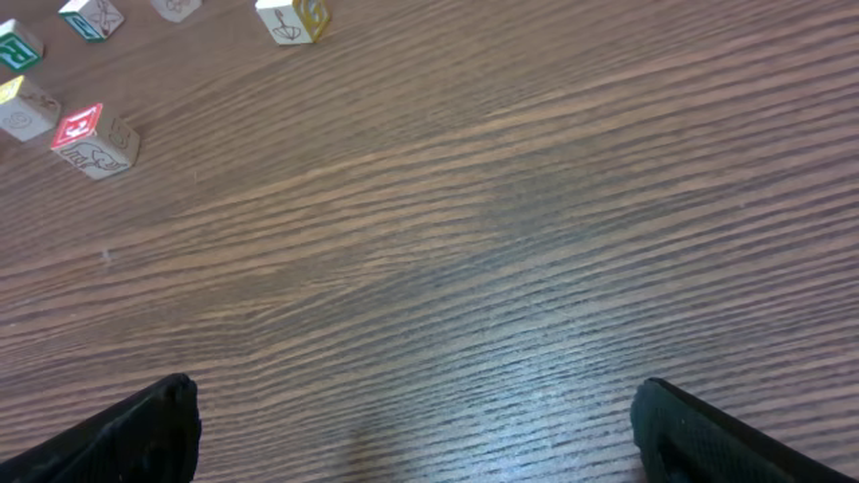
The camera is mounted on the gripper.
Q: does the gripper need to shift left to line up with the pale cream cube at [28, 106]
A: Yes
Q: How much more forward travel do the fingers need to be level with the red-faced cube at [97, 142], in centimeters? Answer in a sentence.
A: To be level with the red-faced cube at [97, 142], the gripper must still advance 18.4 centimeters.
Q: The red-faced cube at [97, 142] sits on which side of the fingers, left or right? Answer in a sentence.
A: The red-faced cube at [97, 142] lies to the gripper's left.
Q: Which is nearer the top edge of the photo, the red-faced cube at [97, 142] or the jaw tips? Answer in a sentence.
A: The red-faced cube at [97, 142] is nearer the top of the photo than the jaw tips.
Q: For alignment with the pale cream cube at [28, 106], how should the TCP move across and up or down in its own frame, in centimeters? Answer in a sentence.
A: The sideways and vertical offset from the gripper's axis to the pale cream cube at [28, 106] is 29.6 centimeters left and 2.8 centimeters up.
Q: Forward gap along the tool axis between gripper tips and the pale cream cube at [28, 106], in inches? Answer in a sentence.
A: The forward distance from the fingertips along the tool axis to the pale cream cube at [28, 106] is 10.2 inches.
